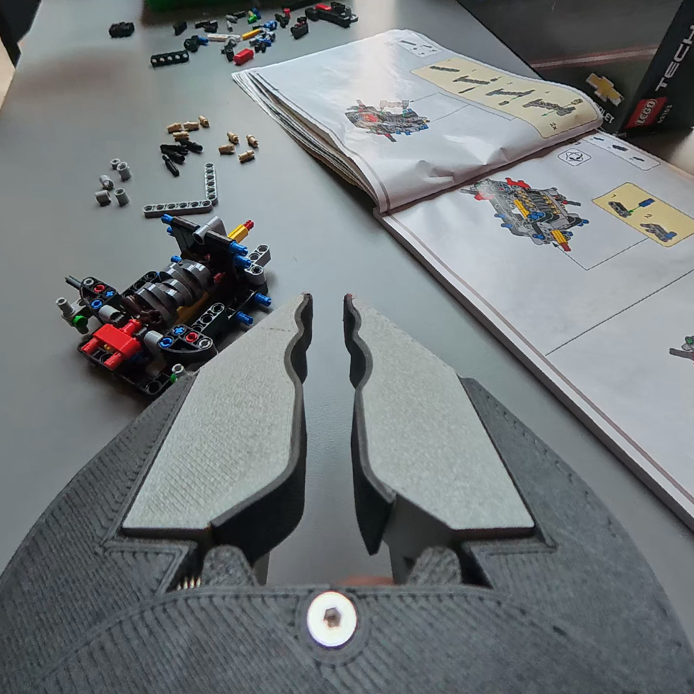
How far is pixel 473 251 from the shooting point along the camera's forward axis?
0.791 ft

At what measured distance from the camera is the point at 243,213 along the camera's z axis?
0.273 m

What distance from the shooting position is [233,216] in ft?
0.891

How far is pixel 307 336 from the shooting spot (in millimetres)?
125

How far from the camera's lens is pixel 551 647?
0.162 feet

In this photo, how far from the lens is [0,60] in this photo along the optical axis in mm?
2235

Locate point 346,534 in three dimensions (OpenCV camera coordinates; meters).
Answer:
(-0.001, 0.072, 0.160)

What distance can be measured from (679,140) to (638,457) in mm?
269

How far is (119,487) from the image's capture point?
6.9 cm

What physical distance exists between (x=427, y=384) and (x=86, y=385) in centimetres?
18.2

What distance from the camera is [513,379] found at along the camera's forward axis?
0.649 feet

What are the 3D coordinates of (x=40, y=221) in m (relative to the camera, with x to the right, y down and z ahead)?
(-0.213, -0.088, 0.274)

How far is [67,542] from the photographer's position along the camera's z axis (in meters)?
0.060

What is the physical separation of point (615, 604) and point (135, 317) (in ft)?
0.654

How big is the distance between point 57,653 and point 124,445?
0.034 meters

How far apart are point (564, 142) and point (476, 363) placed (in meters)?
0.208

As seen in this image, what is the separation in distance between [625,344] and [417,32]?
420 millimetres

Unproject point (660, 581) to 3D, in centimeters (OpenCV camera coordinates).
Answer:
(10.9, 8.2, 15.1)
